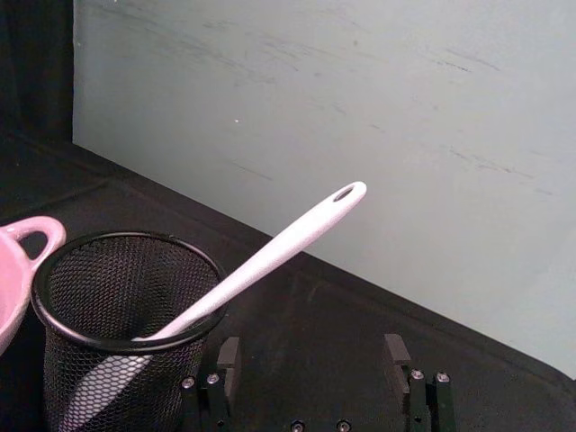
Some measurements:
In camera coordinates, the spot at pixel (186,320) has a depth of 0.171 m.
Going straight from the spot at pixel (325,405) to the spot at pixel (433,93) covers 0.551 m.
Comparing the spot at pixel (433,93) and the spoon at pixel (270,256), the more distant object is the spot at pixel (433,93).
